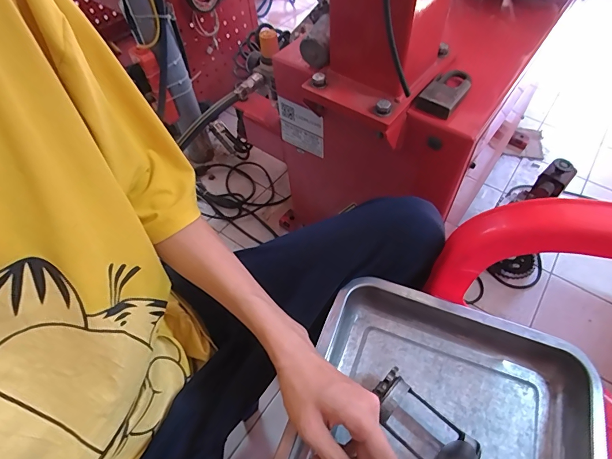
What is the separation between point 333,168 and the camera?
0.708 m

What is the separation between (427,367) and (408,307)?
0.070 metres

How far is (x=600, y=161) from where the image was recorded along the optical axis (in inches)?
47.21

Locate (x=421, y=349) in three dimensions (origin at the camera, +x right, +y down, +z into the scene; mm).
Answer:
(139, 143, 426)

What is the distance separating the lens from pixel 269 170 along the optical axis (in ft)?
3.902

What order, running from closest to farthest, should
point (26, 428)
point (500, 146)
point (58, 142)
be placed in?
point (58, 142) < point (26, 428) < point (500, 146)

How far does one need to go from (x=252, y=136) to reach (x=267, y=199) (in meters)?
0.318

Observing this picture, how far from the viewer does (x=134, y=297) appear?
13.62 inches

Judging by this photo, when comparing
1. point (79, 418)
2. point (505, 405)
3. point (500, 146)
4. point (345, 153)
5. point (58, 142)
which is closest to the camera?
point (58, 142)

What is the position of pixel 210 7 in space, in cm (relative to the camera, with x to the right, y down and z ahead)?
(-26.7, -63.2, 106.7)

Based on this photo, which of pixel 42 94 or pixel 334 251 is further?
pixel 334 251

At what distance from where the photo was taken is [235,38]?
1232 mm

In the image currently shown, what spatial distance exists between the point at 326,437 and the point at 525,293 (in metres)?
0.824

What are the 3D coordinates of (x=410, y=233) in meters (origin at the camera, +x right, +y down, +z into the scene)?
(0.127, 0.004, 0.433)

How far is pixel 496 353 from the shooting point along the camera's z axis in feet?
1.359

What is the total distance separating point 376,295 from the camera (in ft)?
1.443

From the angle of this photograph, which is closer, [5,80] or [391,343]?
[5,80]

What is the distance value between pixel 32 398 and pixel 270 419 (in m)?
0.560

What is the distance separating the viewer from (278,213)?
109.1 centimetres

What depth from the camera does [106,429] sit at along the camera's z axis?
0.344m

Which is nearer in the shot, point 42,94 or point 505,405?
point 42,94

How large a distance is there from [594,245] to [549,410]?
196 millimetres

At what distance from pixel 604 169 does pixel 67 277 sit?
155.0 cm
